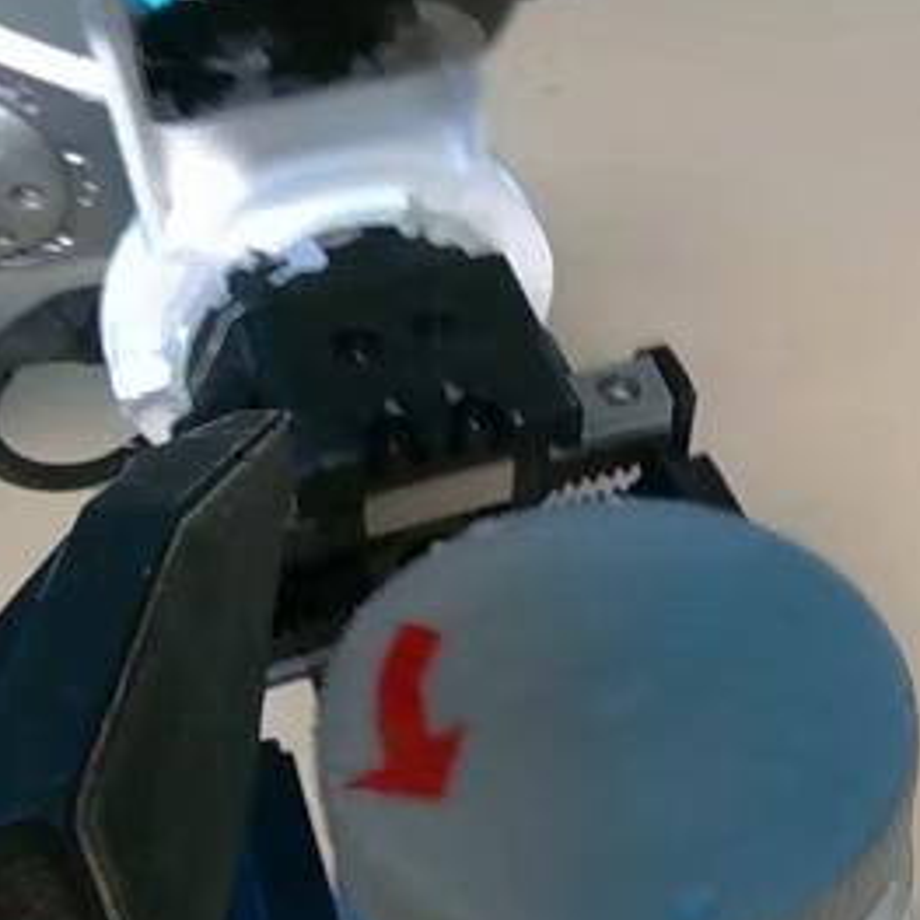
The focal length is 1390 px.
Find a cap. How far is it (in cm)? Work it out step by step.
Position in the image: (627, 746)
Edges: (320, 757), (918, 757)
Apparent size = 918 - 320 = 598 px
Physical size ≈ 5.3 cm
Depth = focal length · physical size / apparent size = 1390 · 5.3 / 598 = 12.3 cm
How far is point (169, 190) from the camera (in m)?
0.199
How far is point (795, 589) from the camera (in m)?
0.134
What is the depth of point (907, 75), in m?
0.617
